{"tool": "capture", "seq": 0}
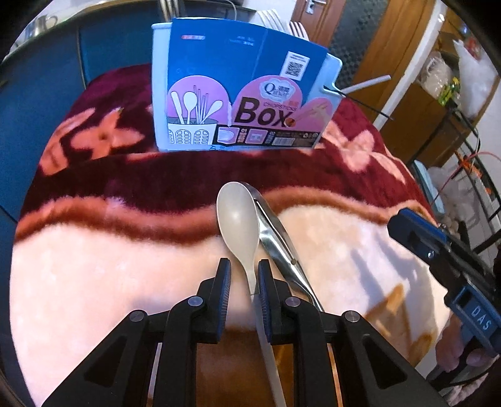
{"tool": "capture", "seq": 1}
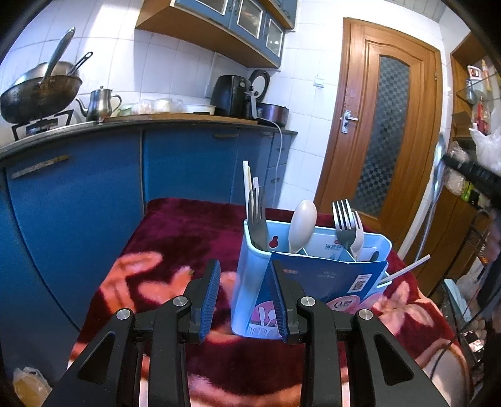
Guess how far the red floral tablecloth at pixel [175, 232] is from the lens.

13.3 inches from the camera.

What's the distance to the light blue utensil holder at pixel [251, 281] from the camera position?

6.1 inches, roughly.

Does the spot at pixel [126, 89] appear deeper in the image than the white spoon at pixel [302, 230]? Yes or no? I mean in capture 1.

yes

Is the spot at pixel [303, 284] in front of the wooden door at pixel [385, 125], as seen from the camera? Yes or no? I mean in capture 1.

yes

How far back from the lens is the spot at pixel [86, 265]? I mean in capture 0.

It's about 3.9 inches away.

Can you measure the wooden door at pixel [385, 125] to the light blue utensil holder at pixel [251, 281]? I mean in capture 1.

~58.4 inches

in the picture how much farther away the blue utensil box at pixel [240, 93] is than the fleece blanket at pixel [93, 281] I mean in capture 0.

by 1.4 inches

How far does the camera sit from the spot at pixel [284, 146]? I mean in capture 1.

Its depth is about 53.3 inches.

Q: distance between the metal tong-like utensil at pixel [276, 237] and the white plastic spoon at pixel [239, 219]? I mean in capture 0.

It comes to 1.2 inches.

